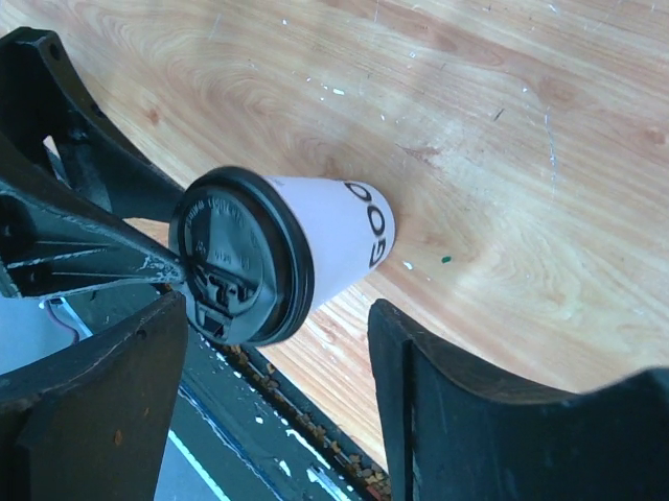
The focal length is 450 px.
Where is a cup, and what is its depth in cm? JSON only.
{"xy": [278, 239], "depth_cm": 19.7}
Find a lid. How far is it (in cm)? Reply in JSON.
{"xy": [238, 244], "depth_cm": 20.4}
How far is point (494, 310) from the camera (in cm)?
26.2
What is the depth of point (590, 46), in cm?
22.0
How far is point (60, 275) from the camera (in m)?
0.224
